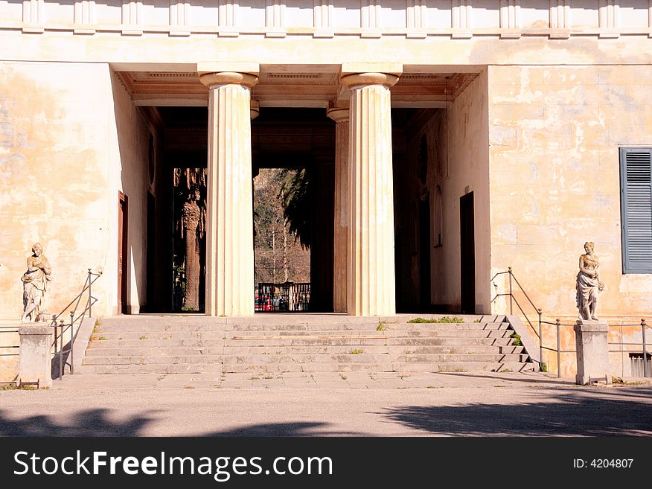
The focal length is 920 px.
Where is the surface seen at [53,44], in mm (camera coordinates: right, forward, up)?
(-6302, 21151, 4625)

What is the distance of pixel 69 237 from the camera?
68.8 ft

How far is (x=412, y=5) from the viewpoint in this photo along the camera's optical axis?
21767mm

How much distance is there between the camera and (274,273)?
6787 centimetres

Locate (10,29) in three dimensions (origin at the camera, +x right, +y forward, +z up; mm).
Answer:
(-7245, 20994, 4932)

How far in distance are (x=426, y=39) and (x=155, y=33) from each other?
6.38 metres

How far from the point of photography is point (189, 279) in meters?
41.3

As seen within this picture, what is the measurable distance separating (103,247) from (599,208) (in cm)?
1162

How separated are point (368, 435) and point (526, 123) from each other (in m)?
13.3

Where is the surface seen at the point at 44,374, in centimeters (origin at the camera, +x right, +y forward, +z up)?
(-479, 1556, -220)

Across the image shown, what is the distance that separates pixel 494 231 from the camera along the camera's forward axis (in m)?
21.5

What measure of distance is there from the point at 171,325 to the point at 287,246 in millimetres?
51025

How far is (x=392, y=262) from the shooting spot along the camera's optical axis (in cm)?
2135

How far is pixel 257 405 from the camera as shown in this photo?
13.1 meters

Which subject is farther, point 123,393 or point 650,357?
point 650,357

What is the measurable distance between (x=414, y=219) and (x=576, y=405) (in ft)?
61.1

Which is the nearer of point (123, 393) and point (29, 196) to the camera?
point (123, 393)

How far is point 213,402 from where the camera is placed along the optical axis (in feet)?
44.1

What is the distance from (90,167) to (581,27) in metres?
12.0

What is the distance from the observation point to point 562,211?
2154cm
